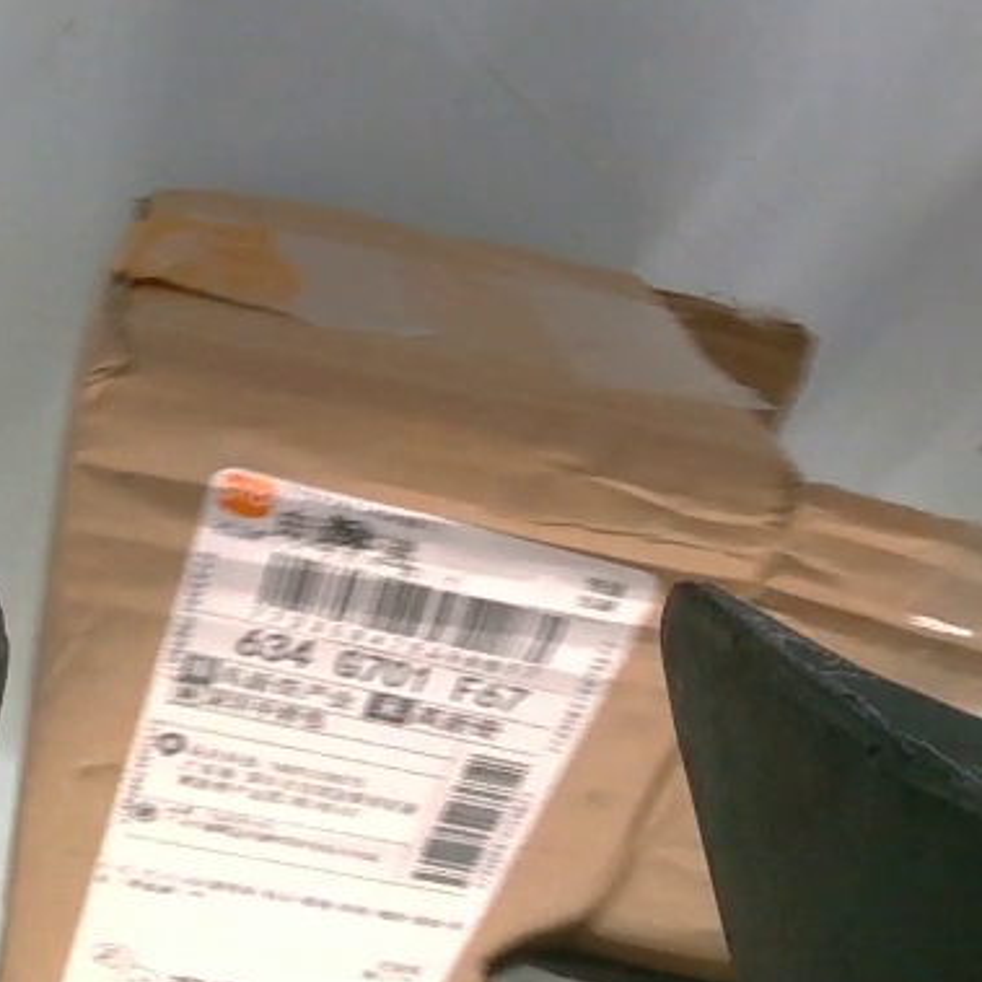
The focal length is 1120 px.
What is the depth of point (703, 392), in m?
0.196
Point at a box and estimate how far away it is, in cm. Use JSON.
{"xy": [421, 446], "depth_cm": 17.1}
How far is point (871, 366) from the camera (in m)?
0.339
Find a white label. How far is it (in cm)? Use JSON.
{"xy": [392, 654], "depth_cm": 18.6}
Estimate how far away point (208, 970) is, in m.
0.221
